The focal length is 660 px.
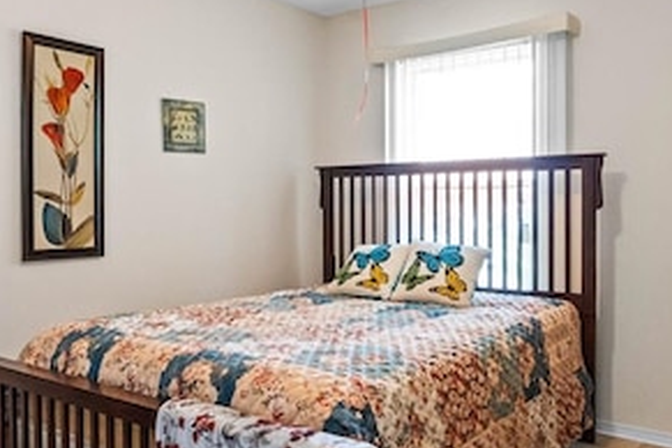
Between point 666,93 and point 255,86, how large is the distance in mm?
2240

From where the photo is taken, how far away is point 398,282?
324cm

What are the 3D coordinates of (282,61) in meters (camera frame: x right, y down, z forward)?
(-0.33, -1.03, 4.17)

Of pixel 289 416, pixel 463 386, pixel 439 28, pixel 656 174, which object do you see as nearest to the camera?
pixel 289 416

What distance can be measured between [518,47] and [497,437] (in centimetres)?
220

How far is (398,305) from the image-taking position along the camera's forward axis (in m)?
3.04

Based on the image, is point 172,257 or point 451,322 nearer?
point 451,322

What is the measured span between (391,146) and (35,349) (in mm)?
2372

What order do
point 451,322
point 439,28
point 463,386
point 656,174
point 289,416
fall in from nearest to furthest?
point 289,416 → point 463,386 → point 451,322 → point 656,174 → point 439,28

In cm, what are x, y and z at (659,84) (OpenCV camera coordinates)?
(155, -67, 314)

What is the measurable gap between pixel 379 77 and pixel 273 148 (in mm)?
800

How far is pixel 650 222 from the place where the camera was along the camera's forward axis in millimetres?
3174

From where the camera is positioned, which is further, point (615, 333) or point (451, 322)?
point (615, 333)

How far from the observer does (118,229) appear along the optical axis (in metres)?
3.26

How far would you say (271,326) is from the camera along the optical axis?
99.5 inches

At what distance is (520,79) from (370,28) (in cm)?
111

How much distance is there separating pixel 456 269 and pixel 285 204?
4.75 ft

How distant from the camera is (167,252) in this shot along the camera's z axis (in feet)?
11.4

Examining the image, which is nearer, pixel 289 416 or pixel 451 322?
pixel 289 416

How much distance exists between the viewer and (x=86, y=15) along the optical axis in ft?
10.2

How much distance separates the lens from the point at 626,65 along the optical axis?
10.6 ft

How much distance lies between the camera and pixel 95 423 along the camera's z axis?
206 centimetres

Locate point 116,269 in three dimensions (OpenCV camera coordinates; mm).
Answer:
(-1066, 215, 3252)
